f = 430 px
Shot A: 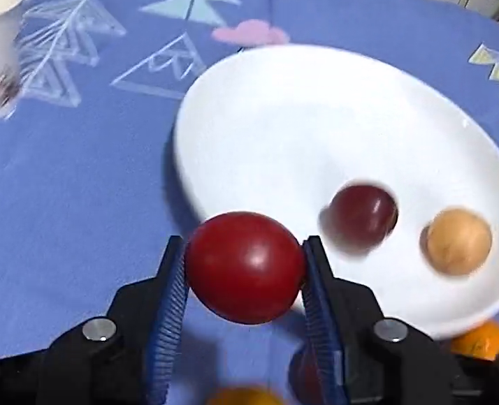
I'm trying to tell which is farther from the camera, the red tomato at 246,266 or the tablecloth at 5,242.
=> the tablecloth
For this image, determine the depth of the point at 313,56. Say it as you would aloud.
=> thirty-four centimetres
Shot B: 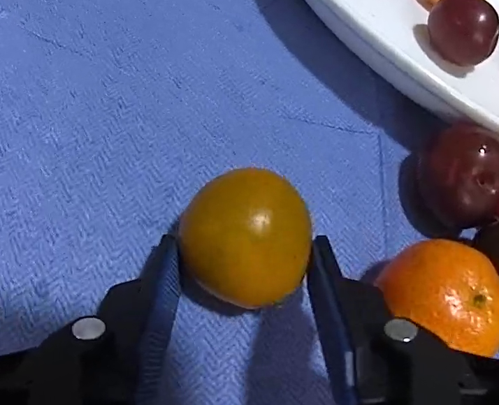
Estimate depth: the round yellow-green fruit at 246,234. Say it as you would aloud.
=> ten centimetres
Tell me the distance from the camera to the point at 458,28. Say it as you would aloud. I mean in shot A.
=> fifty-five centimetres
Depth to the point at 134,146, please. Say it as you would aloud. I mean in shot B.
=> fourteen centimetres
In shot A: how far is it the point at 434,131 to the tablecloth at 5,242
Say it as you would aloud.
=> thirty-three centimetres
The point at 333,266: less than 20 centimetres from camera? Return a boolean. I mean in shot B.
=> true
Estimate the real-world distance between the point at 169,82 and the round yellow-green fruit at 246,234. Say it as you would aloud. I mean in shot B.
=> eight centimetres
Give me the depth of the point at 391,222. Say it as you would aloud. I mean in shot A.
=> twenty-four centimetres
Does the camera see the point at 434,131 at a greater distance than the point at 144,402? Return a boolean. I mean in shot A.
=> true
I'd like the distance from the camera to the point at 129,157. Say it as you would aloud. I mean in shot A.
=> twenty-seven centimetres
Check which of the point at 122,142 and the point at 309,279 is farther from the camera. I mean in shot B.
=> the point at 122,142
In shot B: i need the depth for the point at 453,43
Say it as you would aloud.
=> nineteen centimetres
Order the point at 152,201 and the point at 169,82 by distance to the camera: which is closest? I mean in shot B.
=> the point at 152,201
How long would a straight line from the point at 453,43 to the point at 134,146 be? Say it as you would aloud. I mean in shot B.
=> sixteen centimetres
